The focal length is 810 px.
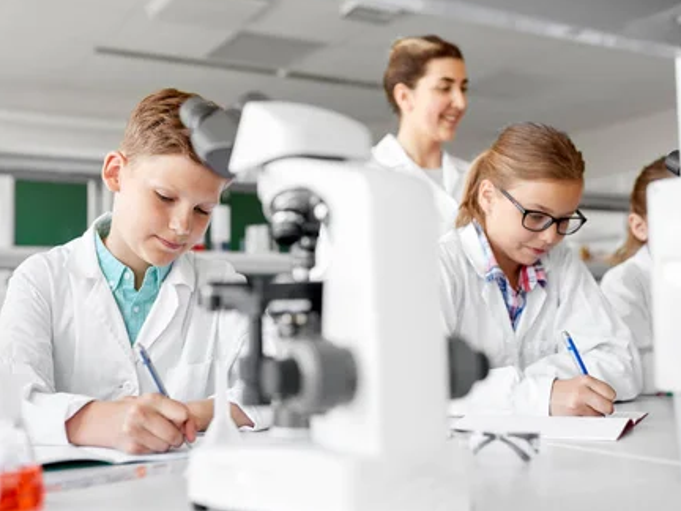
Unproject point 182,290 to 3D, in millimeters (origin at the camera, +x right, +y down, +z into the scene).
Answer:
(-293, 66, 1487)

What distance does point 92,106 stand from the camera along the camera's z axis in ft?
19.0

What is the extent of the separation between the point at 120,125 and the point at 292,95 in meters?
1.26

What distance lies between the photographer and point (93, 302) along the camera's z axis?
1.39m

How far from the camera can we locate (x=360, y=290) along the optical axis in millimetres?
527

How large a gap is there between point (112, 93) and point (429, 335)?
567 centimetres

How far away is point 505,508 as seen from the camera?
0.63m

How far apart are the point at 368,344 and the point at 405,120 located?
215cm

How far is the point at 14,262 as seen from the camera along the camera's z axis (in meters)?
2.49

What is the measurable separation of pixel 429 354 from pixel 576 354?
1047 millimetres

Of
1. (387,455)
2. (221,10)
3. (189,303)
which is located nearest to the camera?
(387,455)

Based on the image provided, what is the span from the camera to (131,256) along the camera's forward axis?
1.48 m

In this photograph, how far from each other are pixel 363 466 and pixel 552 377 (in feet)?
2.96

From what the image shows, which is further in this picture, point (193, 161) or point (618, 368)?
point (618, 368)

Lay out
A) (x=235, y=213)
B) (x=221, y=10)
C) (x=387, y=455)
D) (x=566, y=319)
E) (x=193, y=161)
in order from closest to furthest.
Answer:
(x=387, y=455) → (x=193, y=161) → (x=566, y=319) → (x=221, y=10) → (x=235, y=213)

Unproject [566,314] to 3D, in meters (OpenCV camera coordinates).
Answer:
(0.50, 0.13, 1.78)

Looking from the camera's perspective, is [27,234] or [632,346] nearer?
[632,346]

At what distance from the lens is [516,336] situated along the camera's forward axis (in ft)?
5.73

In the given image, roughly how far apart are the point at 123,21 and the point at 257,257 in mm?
2257

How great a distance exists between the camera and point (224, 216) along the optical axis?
302 centimetres

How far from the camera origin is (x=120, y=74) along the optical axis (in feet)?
17.6

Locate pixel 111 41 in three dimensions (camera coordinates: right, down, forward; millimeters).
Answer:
(-1347, -1254, 4743)

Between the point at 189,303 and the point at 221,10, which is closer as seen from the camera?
the point at 189,303
